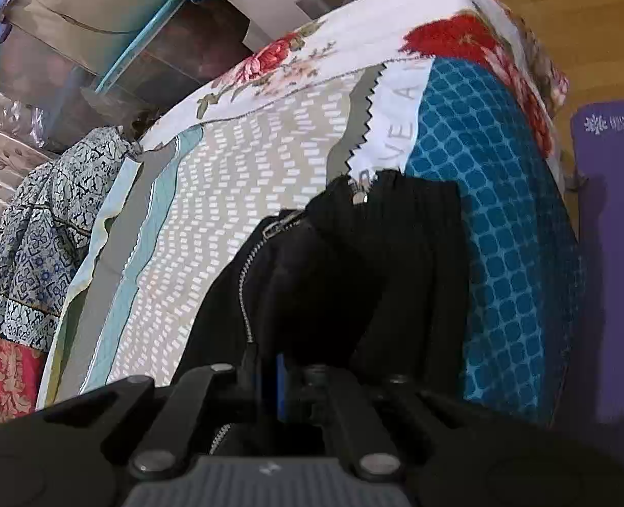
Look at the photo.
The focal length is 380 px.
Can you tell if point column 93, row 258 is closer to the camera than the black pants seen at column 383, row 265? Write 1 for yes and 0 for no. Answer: 0
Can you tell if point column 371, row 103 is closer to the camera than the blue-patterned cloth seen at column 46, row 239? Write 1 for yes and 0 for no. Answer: 1
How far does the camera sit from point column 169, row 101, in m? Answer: It's roughly 0.703 meters from the lens.
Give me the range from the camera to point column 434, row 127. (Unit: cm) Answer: Close to 20.4 centimeters.
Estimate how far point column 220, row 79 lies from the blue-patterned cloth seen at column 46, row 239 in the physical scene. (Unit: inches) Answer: roughly 19.0 inches
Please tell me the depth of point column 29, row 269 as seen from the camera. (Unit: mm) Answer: Depth: 619 millimeters.
